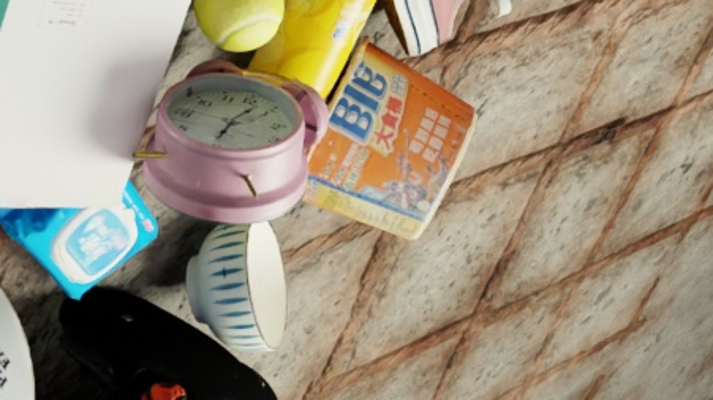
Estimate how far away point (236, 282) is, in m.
1.215
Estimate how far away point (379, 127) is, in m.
1.130
